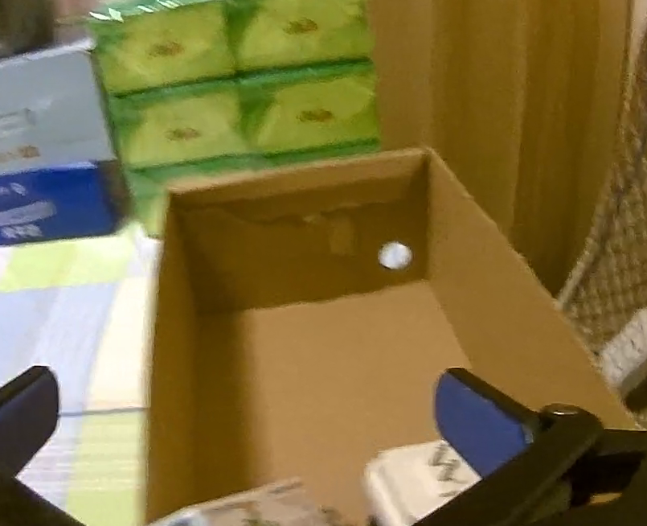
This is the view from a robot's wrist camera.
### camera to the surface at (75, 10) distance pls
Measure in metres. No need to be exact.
1.42 metres.

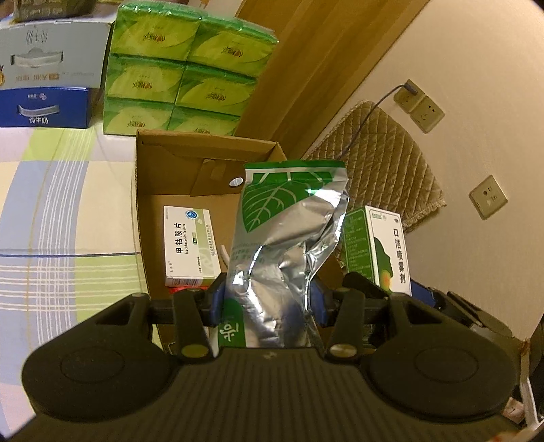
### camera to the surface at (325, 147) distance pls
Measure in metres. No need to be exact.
0.84 metres.

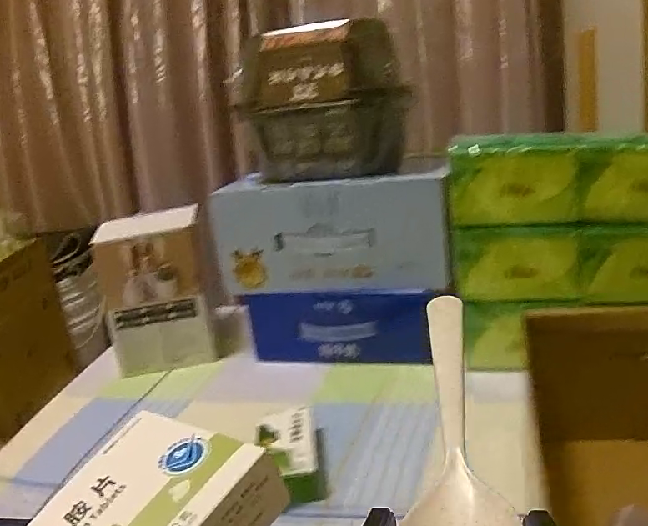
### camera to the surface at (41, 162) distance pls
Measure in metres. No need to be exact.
2.00 metres.

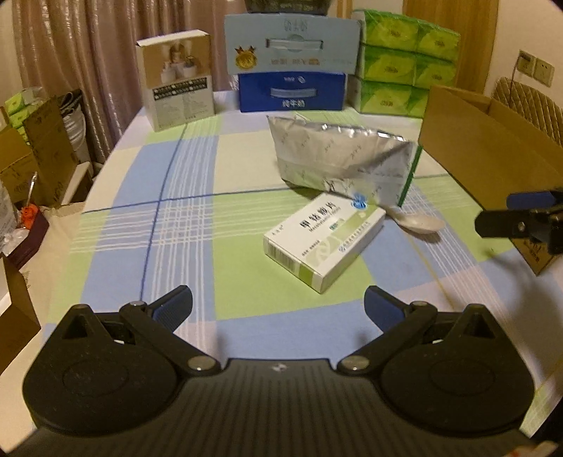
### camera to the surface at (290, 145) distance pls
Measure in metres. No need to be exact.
0.30 metres.

